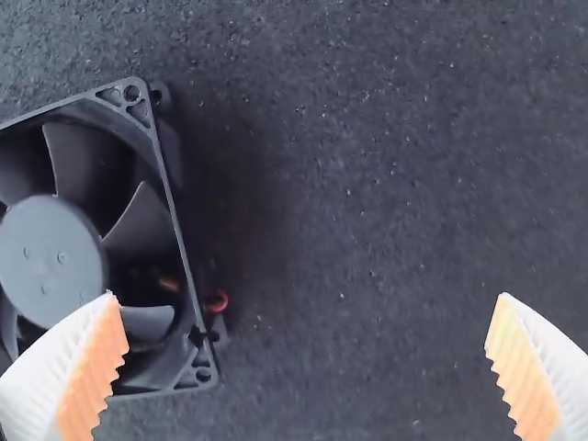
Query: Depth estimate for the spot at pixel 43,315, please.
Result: approximately 13.9 centimeters
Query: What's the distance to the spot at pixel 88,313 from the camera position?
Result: approximately 11.3 centimeters
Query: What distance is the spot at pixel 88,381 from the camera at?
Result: approximately 10.0 centimeters
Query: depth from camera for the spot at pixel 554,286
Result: approximately 17.7 centimeters
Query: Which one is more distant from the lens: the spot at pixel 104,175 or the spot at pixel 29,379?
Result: the spot at pixel 104,175
